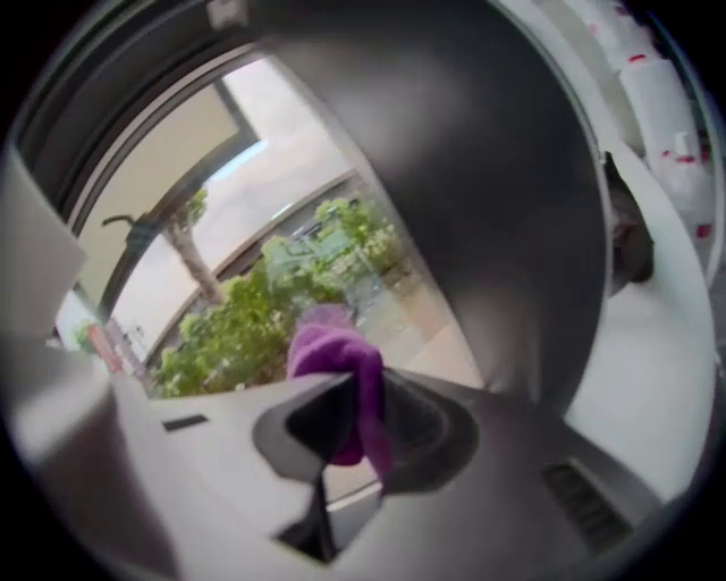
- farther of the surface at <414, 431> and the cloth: The cloth.
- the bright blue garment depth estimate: Bright blue garment not found.
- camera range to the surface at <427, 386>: 7.6 cm.
